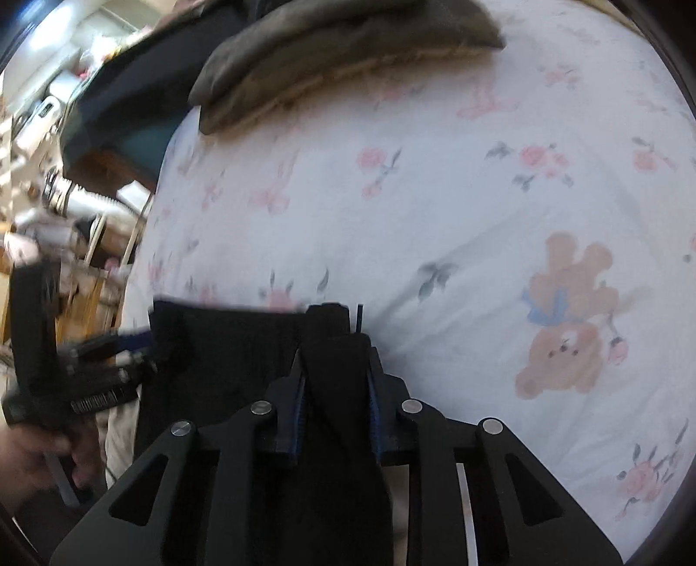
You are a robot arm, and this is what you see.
**Question:** From this vantage point, how far off is point x=508, y=244 (inches)? Just the number.
**Answer:** 4.2

**Question:** Is the pants @ x=230, y=348 farther from the camera than point x=471, y=339, or is it the other way around?
**Answer:** pants @ x=230, y=348

**Question:** Okay, point x=501, y=277 versus point x=134, y=244: which one's closer to the camera?
**Answer:** point x=501, y=277

**Question:** Depth reading at point x=192, y=363 (inches)? Just the number.
**Answer:** 6.8

**Question:** How long would a straight line from point x=496, y=408 to the pants @ x=230, y=348 be (inches)? Just the number.
**Answer:** 5.9

